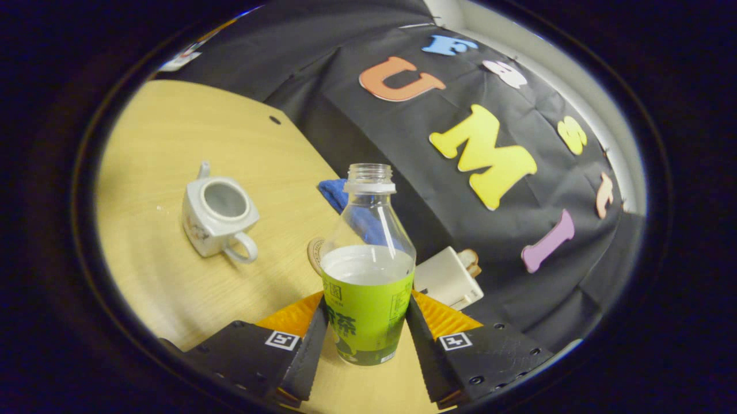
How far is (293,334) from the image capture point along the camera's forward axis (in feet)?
0.229

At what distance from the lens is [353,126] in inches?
26.03

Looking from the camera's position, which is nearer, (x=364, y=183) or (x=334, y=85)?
(x=364, y=183)

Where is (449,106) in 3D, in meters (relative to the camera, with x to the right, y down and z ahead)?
(0.310, -0.474, 0.573)

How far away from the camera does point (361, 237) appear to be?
0.099m

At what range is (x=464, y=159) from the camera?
1.883 ft

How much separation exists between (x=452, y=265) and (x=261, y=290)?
44.3 cm

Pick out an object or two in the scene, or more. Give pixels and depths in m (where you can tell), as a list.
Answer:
- teapot (217, 216): 0.119 m
- bottle (368, 276): 0.092 m
- table (172, 131)
- white box (447, 277): 0.413 m

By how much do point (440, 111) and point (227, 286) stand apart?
811mm

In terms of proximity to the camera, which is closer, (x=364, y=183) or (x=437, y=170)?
(x=364, y=183)

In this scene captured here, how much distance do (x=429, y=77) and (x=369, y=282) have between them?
905 mm

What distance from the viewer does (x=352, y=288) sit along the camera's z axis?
9.2 cm

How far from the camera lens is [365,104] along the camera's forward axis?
644mm

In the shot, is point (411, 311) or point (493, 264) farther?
point (493, 264)

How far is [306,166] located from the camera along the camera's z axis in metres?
0.531

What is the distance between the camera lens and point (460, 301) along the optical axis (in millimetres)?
379

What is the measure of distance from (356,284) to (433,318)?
5.3cm

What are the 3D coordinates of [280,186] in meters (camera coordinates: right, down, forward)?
(-0.191, -0.060, 0.353)
